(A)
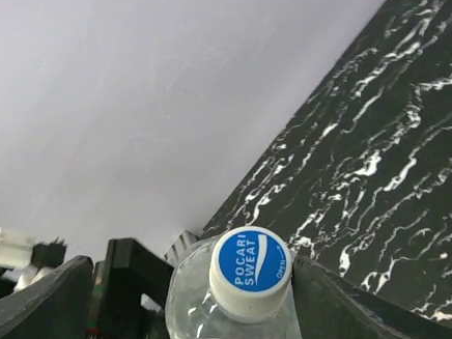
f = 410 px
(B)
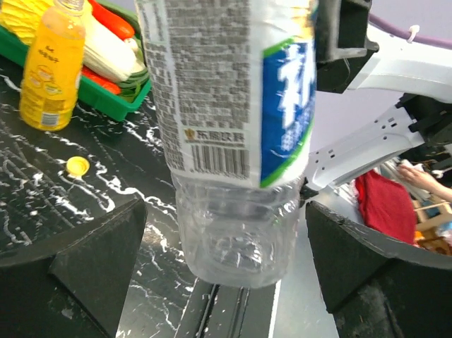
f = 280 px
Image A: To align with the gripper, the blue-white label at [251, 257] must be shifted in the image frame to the left.
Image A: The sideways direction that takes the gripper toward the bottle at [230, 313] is right.
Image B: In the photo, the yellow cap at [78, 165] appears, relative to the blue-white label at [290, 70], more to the left.
